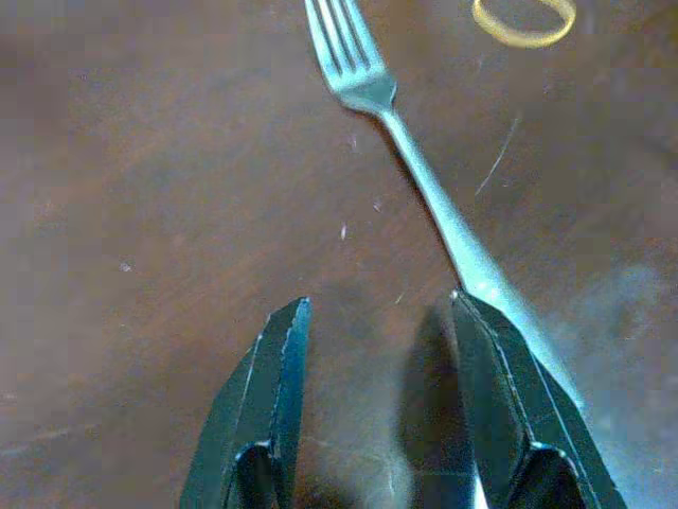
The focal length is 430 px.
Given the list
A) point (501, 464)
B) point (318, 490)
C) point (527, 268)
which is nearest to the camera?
point (501, 464)

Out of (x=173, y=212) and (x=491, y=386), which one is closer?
(x=491, y=386)

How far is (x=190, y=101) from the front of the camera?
6.24 inches

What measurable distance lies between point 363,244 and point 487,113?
0.069 meters

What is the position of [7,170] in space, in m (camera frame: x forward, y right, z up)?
(0.142, -0.112, 0.028)

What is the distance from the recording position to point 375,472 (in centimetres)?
10.7

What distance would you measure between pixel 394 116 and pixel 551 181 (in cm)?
5.8

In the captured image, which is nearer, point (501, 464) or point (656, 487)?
point (501, 464)

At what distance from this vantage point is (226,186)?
0.470 ft

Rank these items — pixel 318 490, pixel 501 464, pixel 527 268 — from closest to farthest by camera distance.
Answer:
pixel 501 464, pixel 318 490, pixel 527 268

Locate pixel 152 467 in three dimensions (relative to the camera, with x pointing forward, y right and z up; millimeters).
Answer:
(107, -48, -54)

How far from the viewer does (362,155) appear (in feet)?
0.484

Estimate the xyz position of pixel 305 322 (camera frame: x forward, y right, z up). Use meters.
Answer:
(0.128, -0.011, -0.021)

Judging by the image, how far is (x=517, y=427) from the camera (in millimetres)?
69

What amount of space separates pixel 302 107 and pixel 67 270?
0.309 ft

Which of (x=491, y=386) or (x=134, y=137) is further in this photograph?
(x=134, y=137)

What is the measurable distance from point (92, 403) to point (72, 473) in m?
0.017

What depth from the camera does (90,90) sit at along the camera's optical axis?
0.158m

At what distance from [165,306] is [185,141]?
0.199 ft

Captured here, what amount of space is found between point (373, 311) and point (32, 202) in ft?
0.378

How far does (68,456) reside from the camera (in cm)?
10.8

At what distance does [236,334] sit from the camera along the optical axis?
0.121m

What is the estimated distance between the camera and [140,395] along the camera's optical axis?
11.5cm
